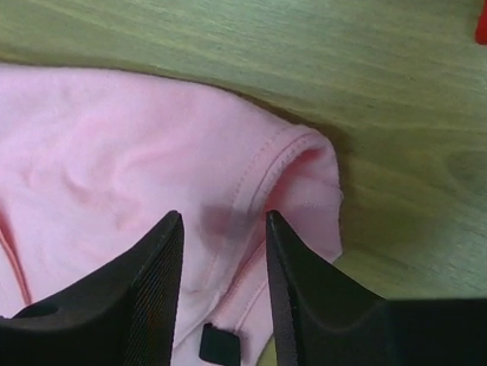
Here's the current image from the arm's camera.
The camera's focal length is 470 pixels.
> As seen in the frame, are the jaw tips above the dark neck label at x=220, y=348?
yes
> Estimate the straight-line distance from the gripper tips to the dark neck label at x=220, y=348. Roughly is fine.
3 inches
